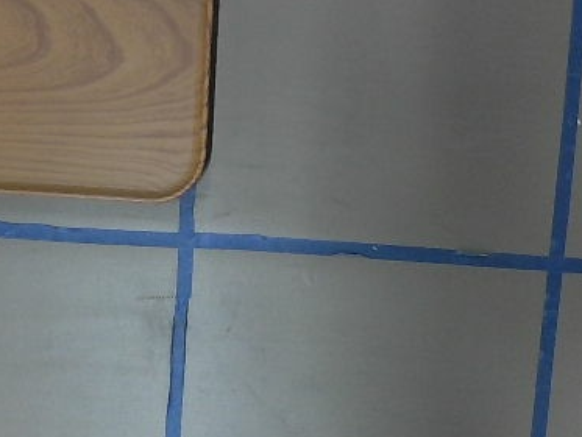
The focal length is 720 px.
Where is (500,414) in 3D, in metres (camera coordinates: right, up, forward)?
(0.138, -0.129, 0.475)

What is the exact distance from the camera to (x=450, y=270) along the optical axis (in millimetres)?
471

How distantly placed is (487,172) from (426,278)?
0.258 ft

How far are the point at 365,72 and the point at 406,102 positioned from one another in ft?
0.105

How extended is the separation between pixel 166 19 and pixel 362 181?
16.2cm

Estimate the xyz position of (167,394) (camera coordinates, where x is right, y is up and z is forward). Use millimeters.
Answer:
(-81, -116, 471)

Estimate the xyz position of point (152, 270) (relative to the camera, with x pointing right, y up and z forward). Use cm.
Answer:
(-9.1, -3.4, 46.8)

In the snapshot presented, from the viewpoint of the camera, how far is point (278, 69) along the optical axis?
465 mm

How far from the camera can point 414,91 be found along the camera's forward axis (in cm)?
46.7

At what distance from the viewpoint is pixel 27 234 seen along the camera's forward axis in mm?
466

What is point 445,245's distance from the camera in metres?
0.471

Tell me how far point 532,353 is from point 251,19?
0.283 m

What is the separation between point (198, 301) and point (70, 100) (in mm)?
153

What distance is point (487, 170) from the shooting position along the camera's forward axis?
1.541 feet

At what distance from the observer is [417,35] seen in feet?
1.529

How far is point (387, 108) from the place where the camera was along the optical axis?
467 mm

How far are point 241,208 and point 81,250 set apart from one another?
107 mm

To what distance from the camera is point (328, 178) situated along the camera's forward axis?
468mm
